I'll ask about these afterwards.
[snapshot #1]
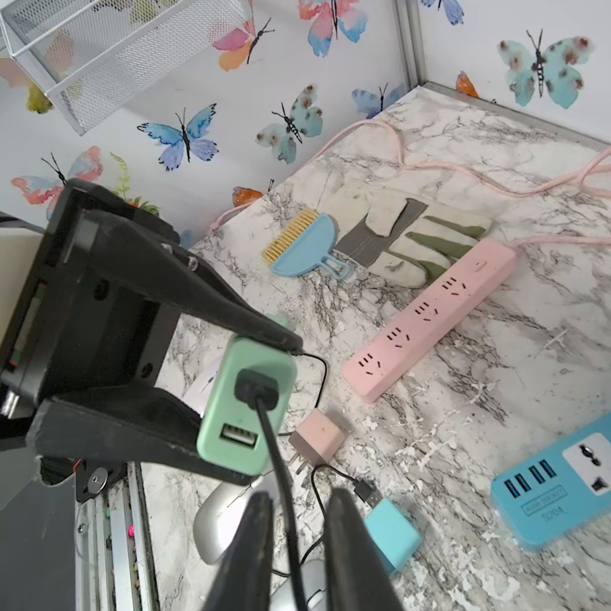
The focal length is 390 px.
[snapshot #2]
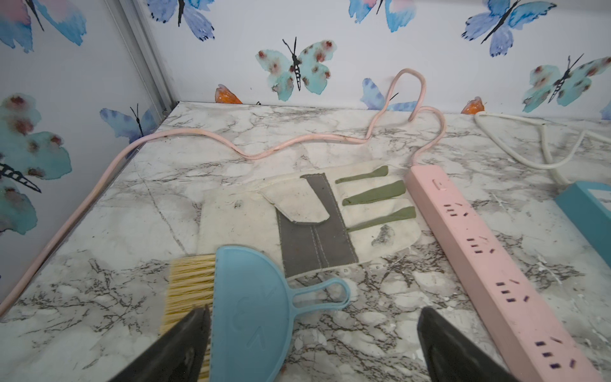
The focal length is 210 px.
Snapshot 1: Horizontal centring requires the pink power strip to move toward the left.
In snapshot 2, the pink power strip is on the right.
